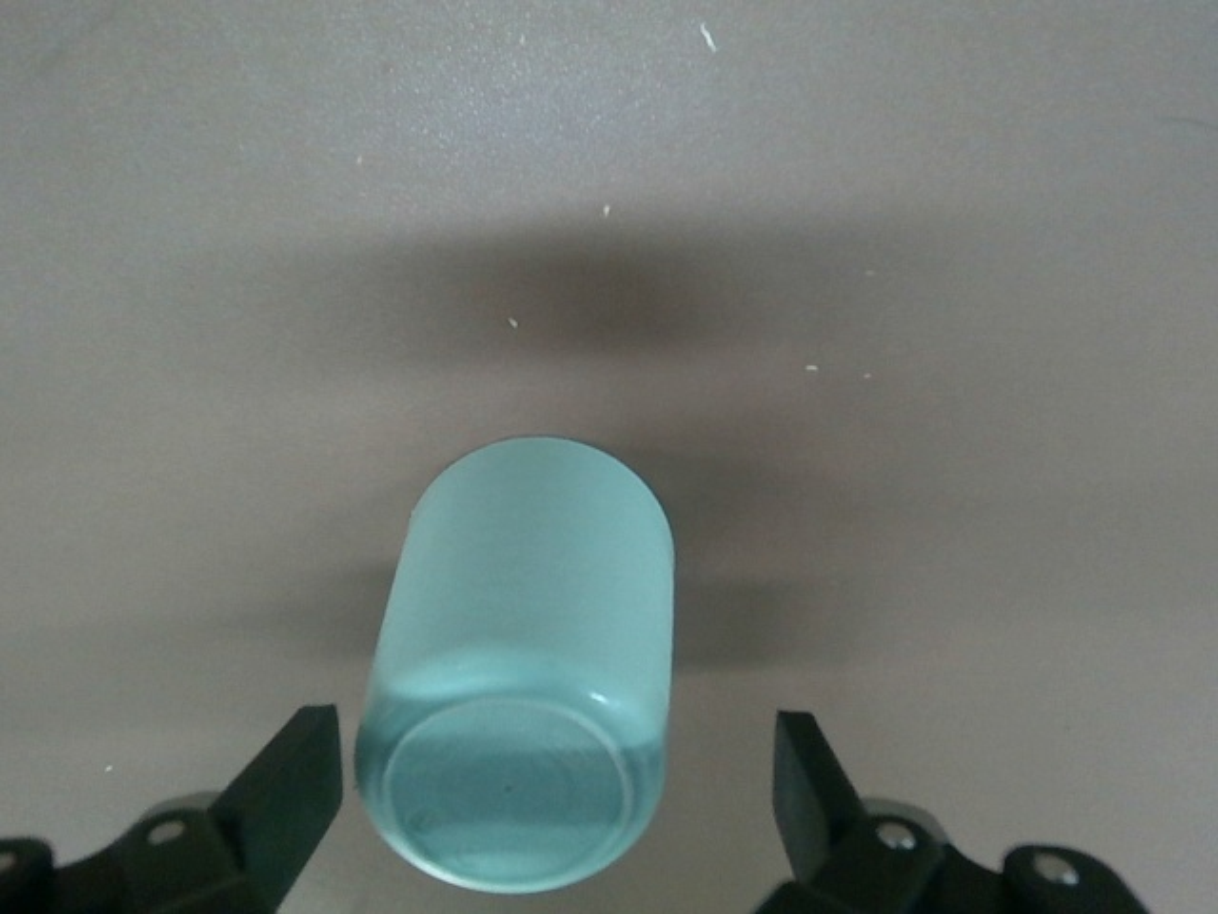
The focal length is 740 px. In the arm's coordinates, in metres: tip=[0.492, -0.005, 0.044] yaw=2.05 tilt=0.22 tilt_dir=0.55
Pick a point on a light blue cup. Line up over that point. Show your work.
Light blue cup: pixel (509, 747)
Spot straight below the gripper: (565, 728)
Gap right in the image ≈ -0.008 m
Gap up in the image ≈ 0.022 m (measured in the arm's xy plane; from this camera angle, the point appears below the landing spot)
Image right, in the arm's axes = (cos(yaw), sin(yaw)) = (cos(2.05), sin(2.05)) = (-0.461, 0.887)
Image up, in the arm's axes = (-sin(yaw), cos(yaw)) = (-0.887, -0.461)
Move = gap right * image right + gap up * image up = -0.008 * (-0.461, 0.887) + 0.022 * (-0.887, -0.461) = (-0.016, -0.017) m
Target = tip + move = (0.492, -0.005) + (-0.016, -0.017) = (0.476, -0.022) m
Distance to move = sqrt((-0.016)^2 + (-0.017)^2) = 0.023 m
Lined up before the move (within 0.02 m)? 0.023 >= 0.02, so no
